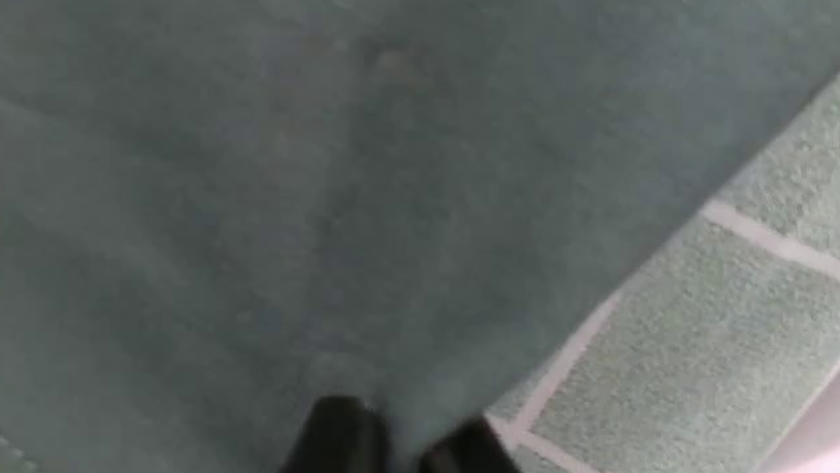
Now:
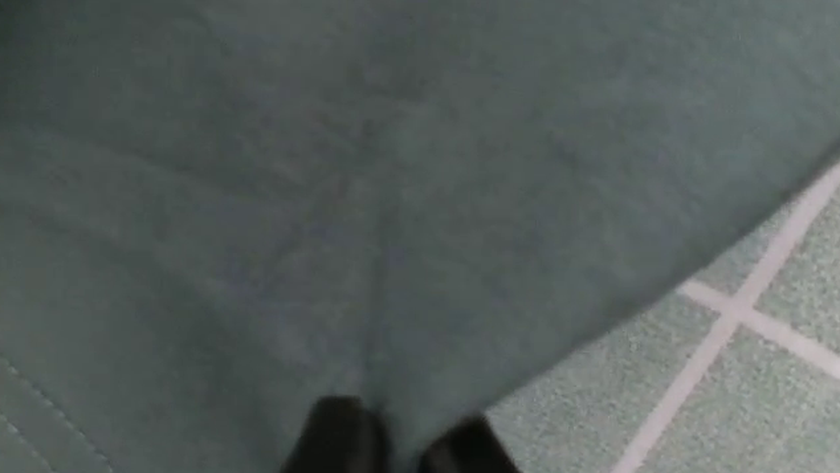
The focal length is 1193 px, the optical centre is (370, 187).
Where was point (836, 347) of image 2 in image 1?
[781, 228]
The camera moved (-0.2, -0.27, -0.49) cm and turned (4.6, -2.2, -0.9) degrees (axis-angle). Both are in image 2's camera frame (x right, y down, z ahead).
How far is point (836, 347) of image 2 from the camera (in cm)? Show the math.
Same point in image 1: (781, 228)
Lens distortion: small
With the camera's turn undone = (781, 228) rotated by (-4.6, 2.2, 0.9) degrees = (834, 333)
Disparity in y = 333 - 347 = -14 px
Pixels from centre = 333 - 187 = 146 px
Depth = (focal length · move down - pixels from centre · move ahead) / disparity = (1193 · (-0.27) - 146 · (-0.49)) / (-14) = (-322.11 - (-71.54)) / (-14) = -250.57 / (-14) = 17.9 cm
